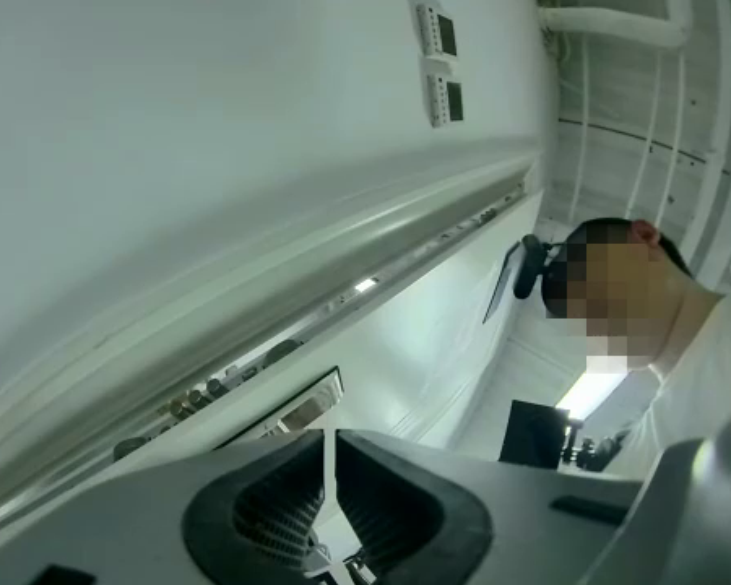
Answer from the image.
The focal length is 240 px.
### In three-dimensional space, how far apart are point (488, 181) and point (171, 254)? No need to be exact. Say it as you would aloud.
fifty-four centimetres

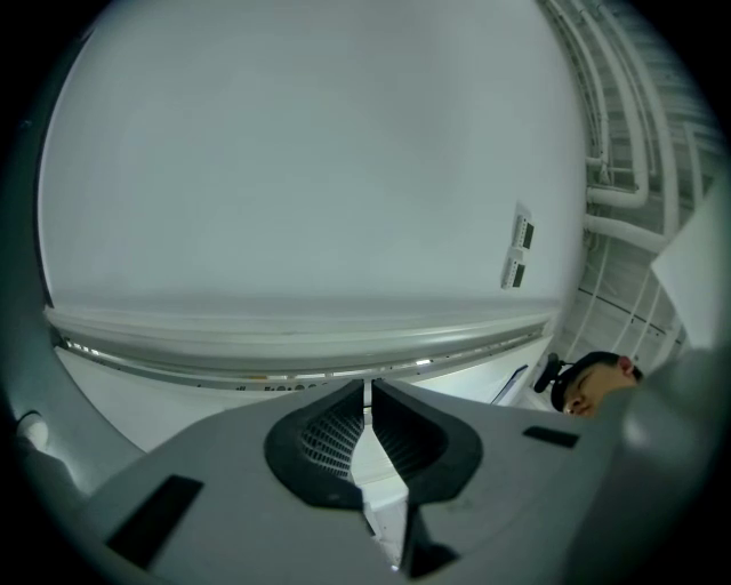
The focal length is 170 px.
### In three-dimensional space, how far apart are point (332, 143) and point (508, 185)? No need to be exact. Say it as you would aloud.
thirty-seven centimetres

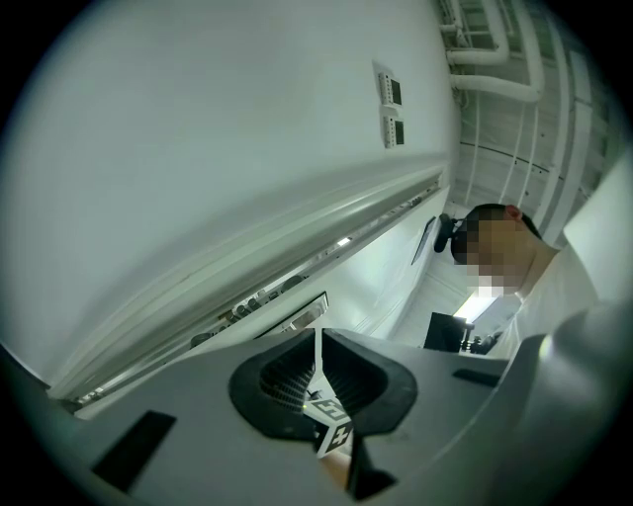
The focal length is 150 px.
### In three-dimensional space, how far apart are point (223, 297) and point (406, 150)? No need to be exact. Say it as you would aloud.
sixty centimetres

